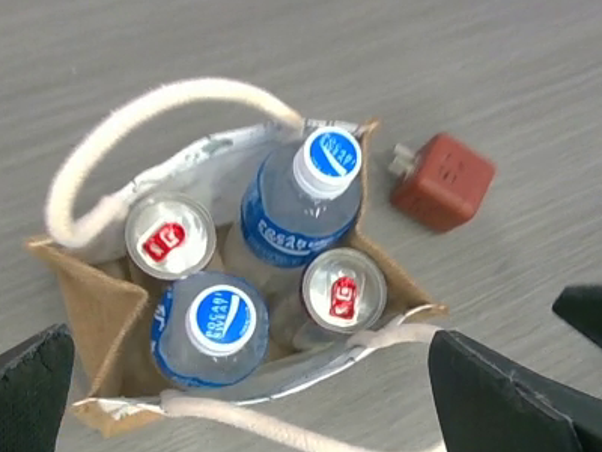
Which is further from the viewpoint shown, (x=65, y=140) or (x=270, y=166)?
(x=65, y=140)

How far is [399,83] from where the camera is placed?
21.96 inches

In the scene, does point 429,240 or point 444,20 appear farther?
point 444,20

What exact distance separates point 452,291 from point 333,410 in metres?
0.147

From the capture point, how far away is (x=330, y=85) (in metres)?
0.540

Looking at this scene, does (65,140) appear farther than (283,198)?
Yes

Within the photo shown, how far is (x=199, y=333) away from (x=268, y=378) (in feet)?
0.333

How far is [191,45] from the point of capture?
1.698 ft

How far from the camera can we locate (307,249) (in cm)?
34.2

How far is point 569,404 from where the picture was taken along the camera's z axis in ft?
0.309

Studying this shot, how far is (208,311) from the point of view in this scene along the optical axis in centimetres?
25.4

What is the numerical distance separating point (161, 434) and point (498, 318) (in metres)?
0.300

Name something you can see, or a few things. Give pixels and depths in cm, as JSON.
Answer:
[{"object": "red-brown plug cube", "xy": [443, 181], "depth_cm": 47.4}]

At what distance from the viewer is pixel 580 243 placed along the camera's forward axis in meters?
0.558

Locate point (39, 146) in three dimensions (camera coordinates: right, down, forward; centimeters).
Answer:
(-20.7, -6.2, 46.2)

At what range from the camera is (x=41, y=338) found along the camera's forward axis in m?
0.129

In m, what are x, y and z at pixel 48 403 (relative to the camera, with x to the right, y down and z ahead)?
(-0.055, 0.039, 0.124)

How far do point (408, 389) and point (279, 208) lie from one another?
23.8 cm
